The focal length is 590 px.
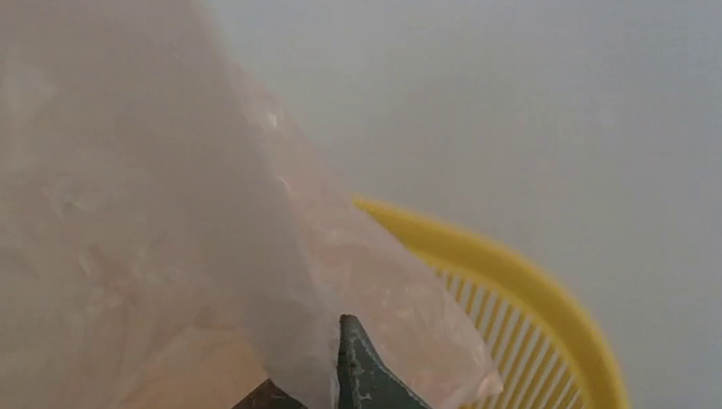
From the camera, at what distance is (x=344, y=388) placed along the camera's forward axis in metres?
0.096

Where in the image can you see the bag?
(49, 190)

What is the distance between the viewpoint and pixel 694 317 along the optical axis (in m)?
0.355

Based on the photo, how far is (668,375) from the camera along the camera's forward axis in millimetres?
389

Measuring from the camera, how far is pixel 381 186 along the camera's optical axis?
397 millimetres

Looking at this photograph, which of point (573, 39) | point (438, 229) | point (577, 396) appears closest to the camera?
point (577, 396)

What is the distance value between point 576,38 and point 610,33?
0.051 ft

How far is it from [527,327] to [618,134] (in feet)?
0.433

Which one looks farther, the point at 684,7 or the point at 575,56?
the point at 575,56

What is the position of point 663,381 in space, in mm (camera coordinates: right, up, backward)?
(207, -121, -393)

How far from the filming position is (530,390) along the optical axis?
0.240 metres

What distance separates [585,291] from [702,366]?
0.295 ft

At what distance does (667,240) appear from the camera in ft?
1.097

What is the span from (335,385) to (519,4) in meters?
0.252

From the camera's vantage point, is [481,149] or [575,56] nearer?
[575,56]

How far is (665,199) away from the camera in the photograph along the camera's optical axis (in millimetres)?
321

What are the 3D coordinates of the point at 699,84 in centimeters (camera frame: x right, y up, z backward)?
(16.1, 5.7, -28.3)

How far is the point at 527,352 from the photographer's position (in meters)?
0.240
